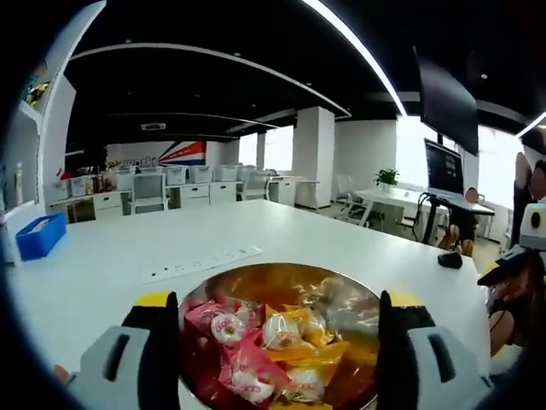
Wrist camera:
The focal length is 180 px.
[request] Work out how far the white power strip @ (205, 261) is from the steel bowl @ (345, 282).
[reply] 0.31 m
[request] How much distance separates the camera from the white power strip @ (205, 261)?
[reply] 0.37 m
[request] I want the one farther from the camera, the point at (225, 178) or the steel bowl @ (345, 282).
[reply] The point at (225, 178)
[request] How much distance separates the camera from the point at (189, 236)?
[reply] 0.51 m
[request] The point at (314, 131) closer than 10 m to the lens? Return a boolean.
[reply] True
[request] Which sits further from the lens, the point at (344, 337) or the point at (394, 132)?
[reply] The point at (394, 132)
[request] How long would a straight line from the point at (314, 131) to the point at (189, 236) be?
[reply] 4.08 m
[request] Are the camera and the point at (255, 172) separated by more than 1.3 m? Return a boolean.
[reply] True
